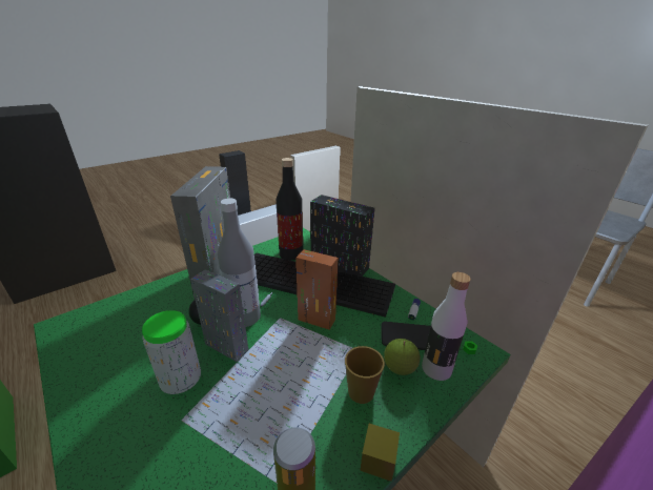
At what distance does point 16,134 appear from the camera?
5.573ft

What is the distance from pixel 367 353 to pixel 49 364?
2.113 feet

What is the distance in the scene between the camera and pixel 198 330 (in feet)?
2.556

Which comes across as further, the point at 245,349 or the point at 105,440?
the point at 245,349

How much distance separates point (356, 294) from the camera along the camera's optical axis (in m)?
0.877

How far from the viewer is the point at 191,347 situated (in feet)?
2.037

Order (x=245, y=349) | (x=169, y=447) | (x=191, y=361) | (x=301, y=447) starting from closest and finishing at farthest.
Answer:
(x=301, y=447), (x=169, y=447), (x=191, y=361), (x=245, y=349)

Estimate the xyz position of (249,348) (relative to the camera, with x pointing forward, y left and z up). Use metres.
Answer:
(0.736, 0.166, -0.225)

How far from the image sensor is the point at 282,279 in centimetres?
92.9

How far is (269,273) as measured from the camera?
946 millimetres

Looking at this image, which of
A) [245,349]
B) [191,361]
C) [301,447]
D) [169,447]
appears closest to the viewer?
[301,447]

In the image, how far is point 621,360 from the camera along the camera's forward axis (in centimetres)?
169.6

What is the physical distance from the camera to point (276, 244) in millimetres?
1119

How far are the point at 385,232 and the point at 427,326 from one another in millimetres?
523

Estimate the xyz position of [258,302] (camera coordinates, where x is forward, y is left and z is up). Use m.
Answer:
(0.794, 0.160, -0.134)

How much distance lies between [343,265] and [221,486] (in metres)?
0.593

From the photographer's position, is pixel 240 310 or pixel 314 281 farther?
pixel 314 281

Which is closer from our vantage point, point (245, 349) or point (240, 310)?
point (240, 310)

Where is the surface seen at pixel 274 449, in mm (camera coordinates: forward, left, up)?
(425, 64, -257)

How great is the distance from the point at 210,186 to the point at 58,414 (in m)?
0.515

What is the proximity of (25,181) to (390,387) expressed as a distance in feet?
7.037

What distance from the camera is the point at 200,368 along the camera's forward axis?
674 mm

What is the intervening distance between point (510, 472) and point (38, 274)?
257.4 cm
